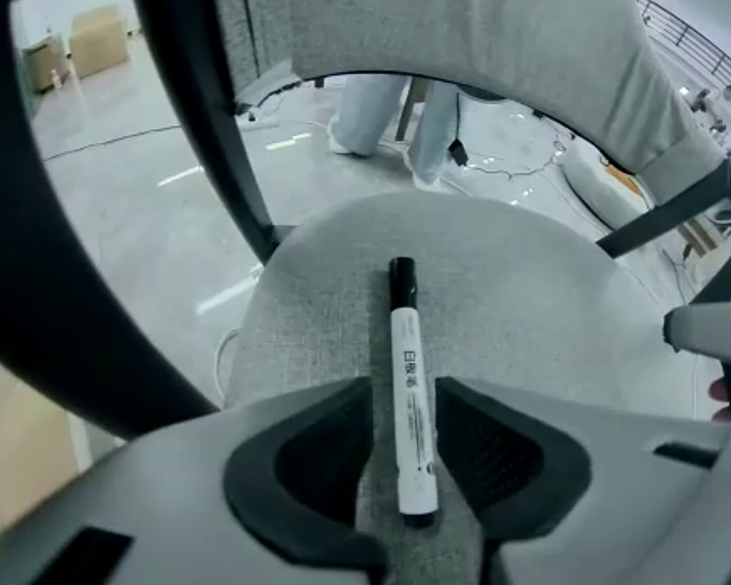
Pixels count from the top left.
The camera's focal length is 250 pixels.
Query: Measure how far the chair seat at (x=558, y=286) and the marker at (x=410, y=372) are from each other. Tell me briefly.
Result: Estimated: 16.7 cm.
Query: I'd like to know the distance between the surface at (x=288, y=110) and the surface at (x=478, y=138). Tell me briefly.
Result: Looks like 108.1 cm.
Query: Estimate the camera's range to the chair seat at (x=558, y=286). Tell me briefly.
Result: Estimated at 18.8 cm.
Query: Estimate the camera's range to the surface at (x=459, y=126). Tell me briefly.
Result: Its depth is about 70.7 cm.
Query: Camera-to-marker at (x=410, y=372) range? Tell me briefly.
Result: That's 12.6 cm.
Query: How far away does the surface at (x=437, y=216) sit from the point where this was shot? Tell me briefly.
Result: Approximately 21.7 cm.
